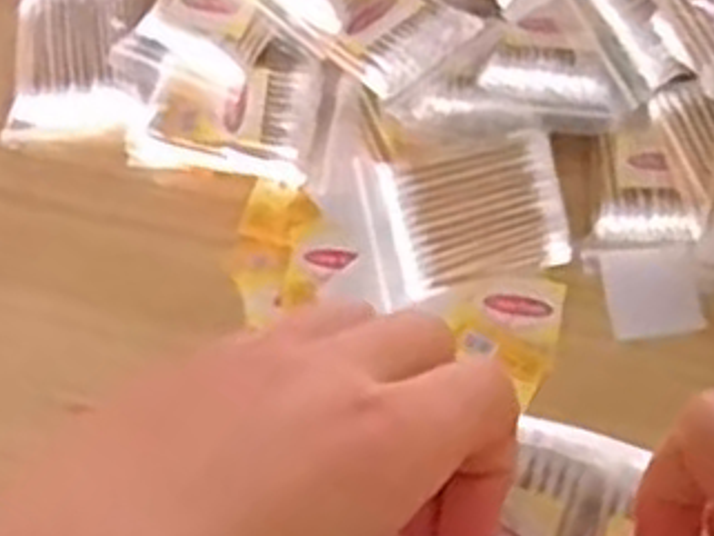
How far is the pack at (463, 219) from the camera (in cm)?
56.5
